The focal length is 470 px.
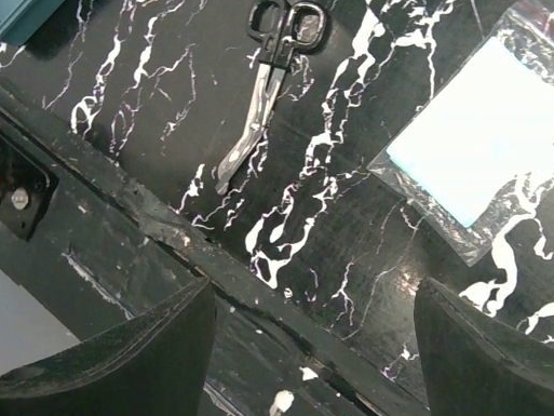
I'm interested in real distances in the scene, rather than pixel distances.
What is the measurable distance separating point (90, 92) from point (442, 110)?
0.30 metres

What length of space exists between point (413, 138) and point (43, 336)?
37.4cm

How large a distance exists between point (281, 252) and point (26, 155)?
0.27m

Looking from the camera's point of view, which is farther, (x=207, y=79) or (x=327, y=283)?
(x=207, y=79)

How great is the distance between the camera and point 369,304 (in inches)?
11.80

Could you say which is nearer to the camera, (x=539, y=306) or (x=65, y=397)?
(x=65, y=397)

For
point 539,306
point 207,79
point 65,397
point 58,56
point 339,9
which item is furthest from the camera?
point 58,56

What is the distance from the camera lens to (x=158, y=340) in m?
0.10

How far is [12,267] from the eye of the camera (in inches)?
18.26

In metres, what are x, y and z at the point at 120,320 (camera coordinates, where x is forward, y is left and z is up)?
(0.398, 0.129, -0.094)

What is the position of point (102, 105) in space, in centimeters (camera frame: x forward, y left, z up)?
(41.2, 14.6, 8.6)

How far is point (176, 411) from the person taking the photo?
0.11 metres

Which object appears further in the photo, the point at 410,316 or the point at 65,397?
the point at 410,316

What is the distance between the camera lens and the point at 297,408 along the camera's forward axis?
0.33m

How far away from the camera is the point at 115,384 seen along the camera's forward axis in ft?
0.26

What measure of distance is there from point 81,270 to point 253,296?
169 mm

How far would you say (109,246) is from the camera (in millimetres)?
411

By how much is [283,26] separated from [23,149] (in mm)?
282

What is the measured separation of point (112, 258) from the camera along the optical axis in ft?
1.34

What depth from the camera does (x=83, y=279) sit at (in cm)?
42.0

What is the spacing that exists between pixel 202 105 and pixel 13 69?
0.732 ft

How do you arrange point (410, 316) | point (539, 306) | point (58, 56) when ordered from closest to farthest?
point (539, 306)
point (410, 316)
point (58, 56)

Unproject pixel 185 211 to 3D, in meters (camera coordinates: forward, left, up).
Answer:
(0.370, 0.070, -0.003)
